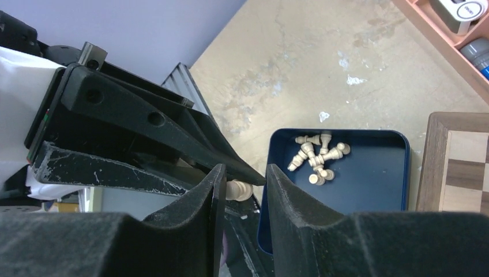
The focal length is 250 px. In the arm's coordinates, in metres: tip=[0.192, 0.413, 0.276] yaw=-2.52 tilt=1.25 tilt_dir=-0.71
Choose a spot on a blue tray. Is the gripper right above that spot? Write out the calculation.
Blue tray: at (369, 186)
Where the gripper would land: (354, 193)
Gap right in the image ≈ 0.020 m
Gap up in the image ≈ 0.009 m
Image right, in the arm's axes = (cos(yaw), sin(yaw)) = (cos(-2.52), sin(-2.52)) = (-0.813, -0.582)
Image up, in the arm's axes = (-sin(yaw), cos(yaw)) = (0.582, -0.813)
Move = gap right * image right + gap up * image up = 0.020 * (-0.813, -0.582) + 0.009 * (0.582, -0.813) = (-0.011, -0.019) m
Goal = tip + move = (0.192, 0.413) + (-0.011, -0.019) = (0.181, 0.394) m
Distance to move = sqrt((-0.011)^2 + (-0.019)^2) = 0.022 m
Lined up (within 0.02 m)? 0.022 >= 0.02, so no
